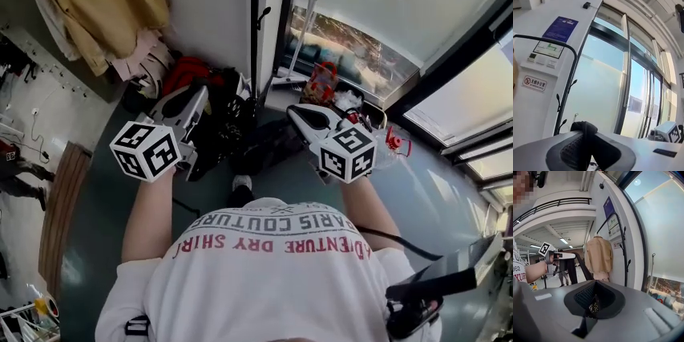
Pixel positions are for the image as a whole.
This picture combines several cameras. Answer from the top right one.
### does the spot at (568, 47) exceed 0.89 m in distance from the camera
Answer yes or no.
no

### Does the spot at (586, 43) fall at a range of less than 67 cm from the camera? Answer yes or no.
no

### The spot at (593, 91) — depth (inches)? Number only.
44.9

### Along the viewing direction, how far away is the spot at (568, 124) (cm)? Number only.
88.7

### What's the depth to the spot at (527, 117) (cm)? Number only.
45.5

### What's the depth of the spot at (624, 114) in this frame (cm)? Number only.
124.8

